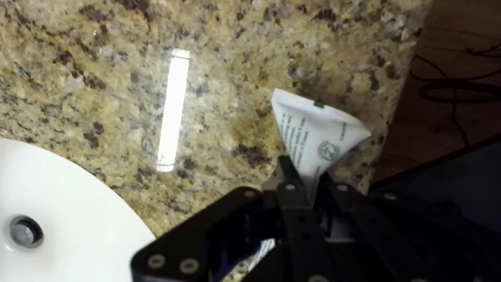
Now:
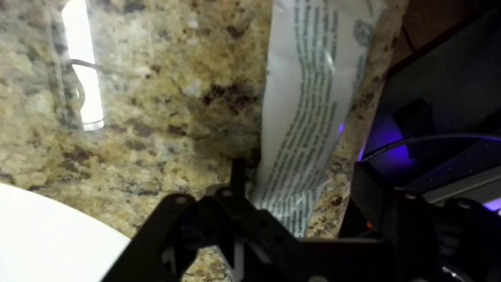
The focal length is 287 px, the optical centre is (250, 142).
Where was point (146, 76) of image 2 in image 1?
[199, 131]
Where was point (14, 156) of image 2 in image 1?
[111, 163]
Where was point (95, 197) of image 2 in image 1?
[147, 204]
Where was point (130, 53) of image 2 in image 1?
[194, 115]
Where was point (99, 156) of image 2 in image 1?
[158, 175]
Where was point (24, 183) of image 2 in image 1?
[110, 182]
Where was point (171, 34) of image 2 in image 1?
[220, 108]
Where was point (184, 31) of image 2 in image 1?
[228, 108]
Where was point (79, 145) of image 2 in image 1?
[148, 166]
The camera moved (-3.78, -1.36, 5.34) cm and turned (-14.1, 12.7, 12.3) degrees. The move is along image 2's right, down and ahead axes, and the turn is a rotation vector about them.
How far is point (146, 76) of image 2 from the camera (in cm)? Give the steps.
In image 1: (199, 131)
Lens distortion: small
Without the rotation = (199, 131) rotated by (14.1, -12.7, -12.3) degrees = (117, 75)
Shift in x = 117 - 146 = -29 px
Pixels from centre = 117 - 250 = -133 px
Depth = (focal length * move right - pixels from centre * move ahead) / shift = (287 * (-3.78) - (-133) * 5.34) / (-29) = (-1084.86 - (-710.22)) / (-29) = -374.64 / (-29) = 12.9 cm
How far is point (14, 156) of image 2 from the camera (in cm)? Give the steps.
In image 1: (111, 163)
Lens distortion: small
Without the rotation = (111, 163) rotated by (14.1, -12.7, -12.3) degrees = (23, 131)
Shift in y = 131 - 156 = -25 px
Pixels from centre = 131 - 142 = -11 px
Depth = (focal length * move down - pixels from centre * move ahead) / shift = (287 * (-1.36) - (-11) * 5.34) / (-25) = (-390.32 - (-58.74)) / (-25) = -331.58 / (-25) = 13.3 cm
